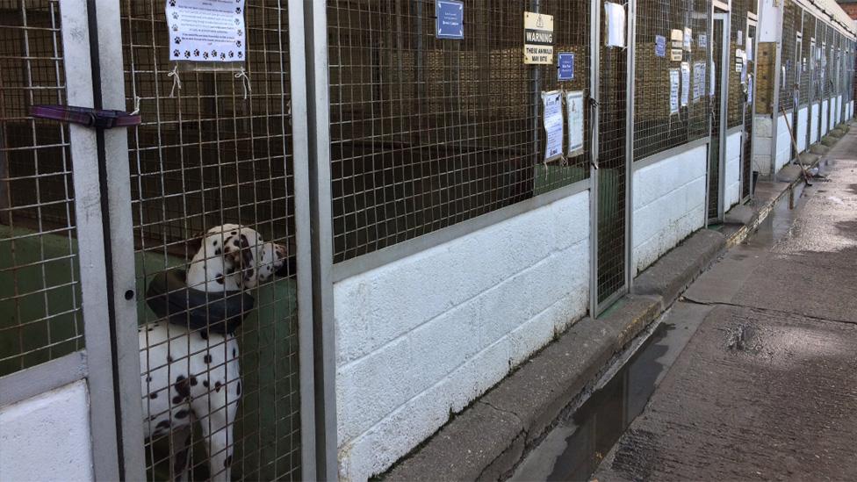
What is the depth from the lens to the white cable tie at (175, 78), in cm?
252.1
